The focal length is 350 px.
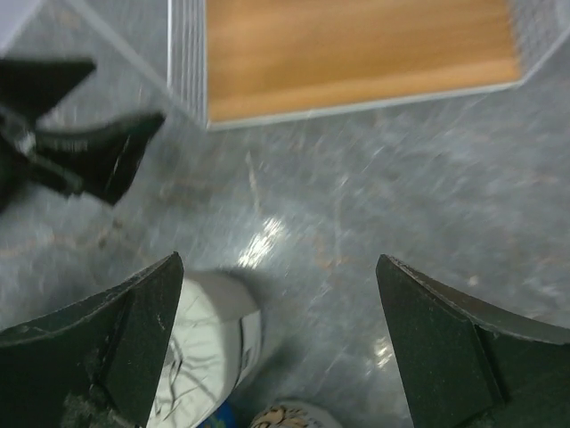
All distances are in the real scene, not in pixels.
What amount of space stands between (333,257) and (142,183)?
21.7 centimetres

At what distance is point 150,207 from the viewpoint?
368 millimetres

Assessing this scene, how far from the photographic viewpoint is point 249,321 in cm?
28.6

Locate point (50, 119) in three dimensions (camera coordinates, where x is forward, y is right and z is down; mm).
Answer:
(408, -276, -113)

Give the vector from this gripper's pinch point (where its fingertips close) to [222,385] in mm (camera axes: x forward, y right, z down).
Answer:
(71, -37, 88)

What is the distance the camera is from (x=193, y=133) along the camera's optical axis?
36.9 cm

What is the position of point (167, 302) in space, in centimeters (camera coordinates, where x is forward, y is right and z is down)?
(13.1, -4.4, 3.3)

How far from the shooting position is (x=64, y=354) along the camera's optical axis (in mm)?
69

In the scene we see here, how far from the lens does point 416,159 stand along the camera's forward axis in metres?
0.322

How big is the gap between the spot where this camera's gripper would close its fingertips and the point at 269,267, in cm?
18.9

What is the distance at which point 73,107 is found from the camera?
404mm

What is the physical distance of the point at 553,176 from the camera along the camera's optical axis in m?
0.298

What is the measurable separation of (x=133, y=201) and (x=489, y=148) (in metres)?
0.355

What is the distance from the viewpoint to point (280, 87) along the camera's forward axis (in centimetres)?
34.2

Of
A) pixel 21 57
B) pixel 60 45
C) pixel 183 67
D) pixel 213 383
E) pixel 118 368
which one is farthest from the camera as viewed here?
pixel 60 45

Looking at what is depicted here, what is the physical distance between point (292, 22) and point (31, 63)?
23.4 centimetres

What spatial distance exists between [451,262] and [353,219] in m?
0.094

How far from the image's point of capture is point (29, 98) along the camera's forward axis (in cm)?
28.8

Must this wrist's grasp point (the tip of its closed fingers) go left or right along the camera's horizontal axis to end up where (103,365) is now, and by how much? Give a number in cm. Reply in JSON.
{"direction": "left", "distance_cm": 4.2}

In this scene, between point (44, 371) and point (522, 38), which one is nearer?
point (44, 371)

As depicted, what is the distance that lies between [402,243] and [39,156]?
0.291 meters

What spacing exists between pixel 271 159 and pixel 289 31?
130mm

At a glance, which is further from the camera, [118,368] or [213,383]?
[213,383]

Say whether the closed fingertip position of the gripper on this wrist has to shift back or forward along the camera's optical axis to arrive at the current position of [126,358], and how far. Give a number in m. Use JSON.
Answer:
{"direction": "back", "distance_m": 0.052}

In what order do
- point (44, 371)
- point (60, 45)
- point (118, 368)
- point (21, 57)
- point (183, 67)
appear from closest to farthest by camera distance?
point (44, 371) < point (118, 368) < point (21, 57) < point (183, 67) < point (60, 45)

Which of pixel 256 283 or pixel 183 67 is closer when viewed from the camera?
pixel 256 283

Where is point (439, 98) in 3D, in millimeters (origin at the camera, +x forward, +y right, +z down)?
(324, 146, -109)
